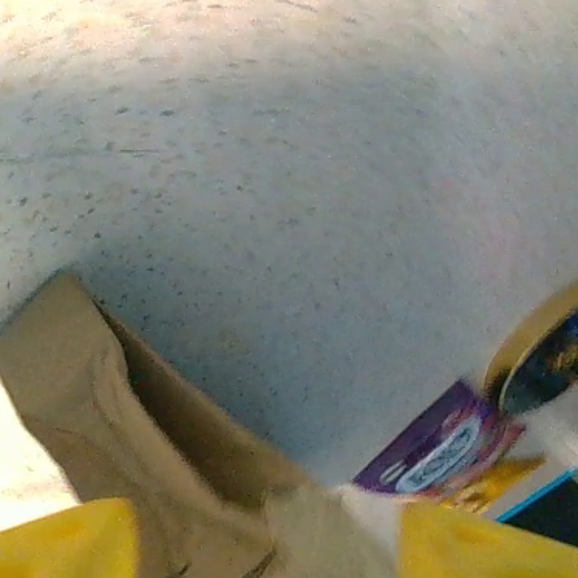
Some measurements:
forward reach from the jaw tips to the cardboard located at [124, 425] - 10.1 cm
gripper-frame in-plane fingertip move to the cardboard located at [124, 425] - left: 4.9 cm, down: 5.8 cm
